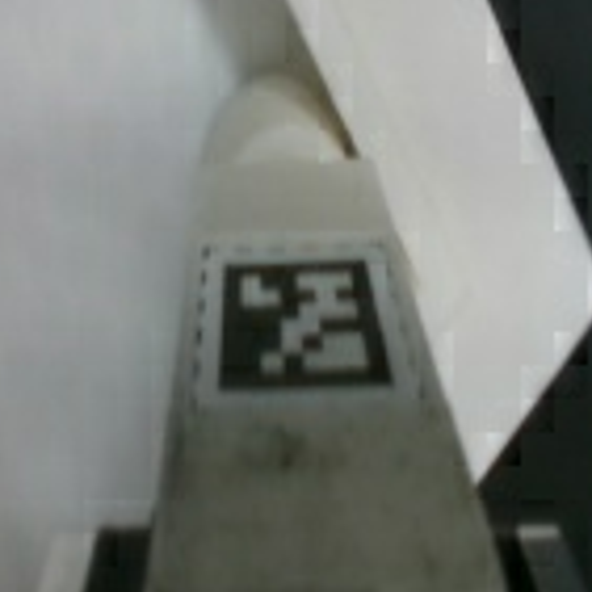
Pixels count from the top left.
* **far object point (476,388) vs point (157,447):** Point (157,447)
